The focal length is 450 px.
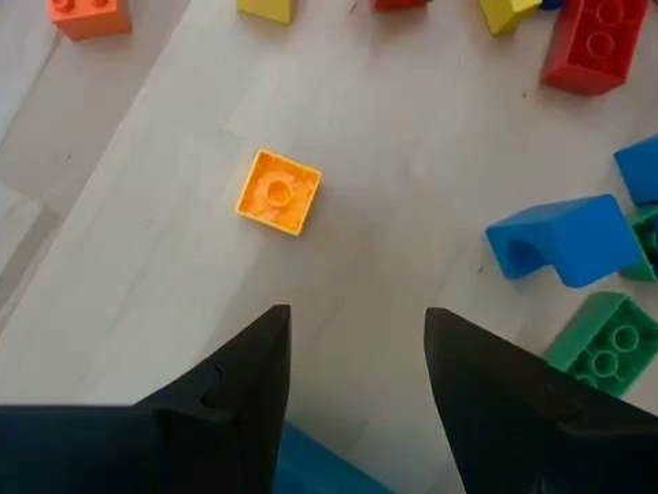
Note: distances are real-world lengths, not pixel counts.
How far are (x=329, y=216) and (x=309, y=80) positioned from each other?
72 mm

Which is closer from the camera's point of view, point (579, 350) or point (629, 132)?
point (579, 350)

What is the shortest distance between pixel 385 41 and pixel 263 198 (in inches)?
4.23

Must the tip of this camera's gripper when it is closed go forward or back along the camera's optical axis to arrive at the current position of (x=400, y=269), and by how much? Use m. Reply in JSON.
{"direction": "forward", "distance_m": 0.127}

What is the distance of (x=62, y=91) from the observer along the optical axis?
0.22 m

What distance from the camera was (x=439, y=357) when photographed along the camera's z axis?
9.5 cm

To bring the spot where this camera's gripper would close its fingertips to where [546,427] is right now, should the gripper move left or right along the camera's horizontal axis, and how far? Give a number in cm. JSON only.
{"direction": "right", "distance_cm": 2.4}

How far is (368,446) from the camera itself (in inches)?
9.26

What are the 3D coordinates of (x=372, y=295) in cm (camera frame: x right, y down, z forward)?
(2.2, 2.6, 23.6)

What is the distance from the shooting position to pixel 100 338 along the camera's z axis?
224 mm

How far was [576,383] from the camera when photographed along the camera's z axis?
0.226ft

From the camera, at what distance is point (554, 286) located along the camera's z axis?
0.799 ft

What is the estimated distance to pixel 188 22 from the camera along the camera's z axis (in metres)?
0.23

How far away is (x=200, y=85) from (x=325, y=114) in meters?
0.07

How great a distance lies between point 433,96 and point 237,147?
0.351ft

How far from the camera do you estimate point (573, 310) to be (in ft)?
0.80

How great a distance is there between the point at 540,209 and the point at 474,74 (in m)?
0.08

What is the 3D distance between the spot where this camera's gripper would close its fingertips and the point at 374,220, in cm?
13.2

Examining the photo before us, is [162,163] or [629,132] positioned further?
[629,132]

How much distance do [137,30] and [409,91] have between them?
0.475 ft

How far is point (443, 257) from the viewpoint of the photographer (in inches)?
9.40

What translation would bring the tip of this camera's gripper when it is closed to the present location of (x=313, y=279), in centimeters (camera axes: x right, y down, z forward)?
(-1.3, -0.3, 12.3)

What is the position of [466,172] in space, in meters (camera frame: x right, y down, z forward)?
(0.073, -0.040, 0.240)

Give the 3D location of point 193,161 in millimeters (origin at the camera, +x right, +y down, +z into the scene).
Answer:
(-70, -45, 228)
